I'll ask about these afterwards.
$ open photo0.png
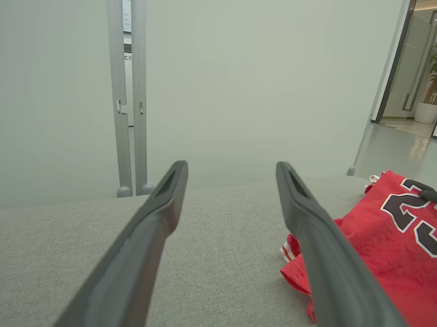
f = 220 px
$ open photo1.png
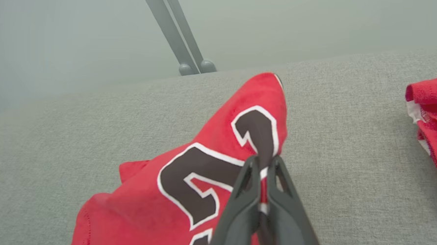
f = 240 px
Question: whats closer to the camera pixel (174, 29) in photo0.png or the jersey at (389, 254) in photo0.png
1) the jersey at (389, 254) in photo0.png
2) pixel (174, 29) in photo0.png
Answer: 1)

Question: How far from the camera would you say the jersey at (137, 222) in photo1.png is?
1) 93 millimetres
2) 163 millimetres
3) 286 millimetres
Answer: 2)

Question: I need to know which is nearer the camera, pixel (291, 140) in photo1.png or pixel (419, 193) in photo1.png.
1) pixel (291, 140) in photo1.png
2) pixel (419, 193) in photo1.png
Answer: 2)

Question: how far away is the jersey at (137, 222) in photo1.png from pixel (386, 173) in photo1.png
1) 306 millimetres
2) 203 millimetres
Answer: 2)

